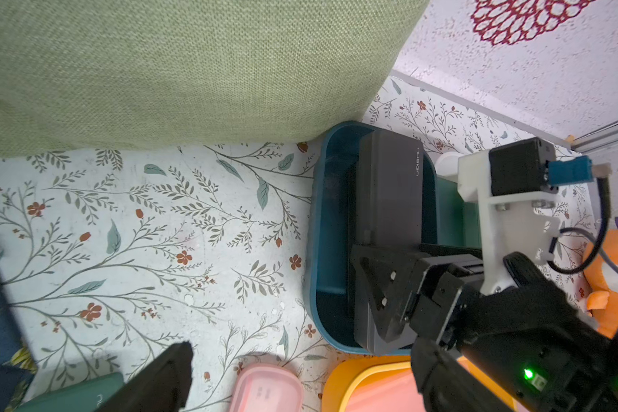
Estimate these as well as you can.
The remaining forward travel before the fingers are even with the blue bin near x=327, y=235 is 21.6 centimetres.
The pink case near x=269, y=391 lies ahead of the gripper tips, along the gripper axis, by 8.9 centimetres.
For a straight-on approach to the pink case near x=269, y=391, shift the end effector 4.2 centimetres to the left and 18.0 centimetres down.
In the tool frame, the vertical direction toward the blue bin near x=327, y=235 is down.
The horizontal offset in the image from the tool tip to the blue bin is 2.4 centimetres to the right.
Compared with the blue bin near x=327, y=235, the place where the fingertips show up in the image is lower.
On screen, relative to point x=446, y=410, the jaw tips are higher.
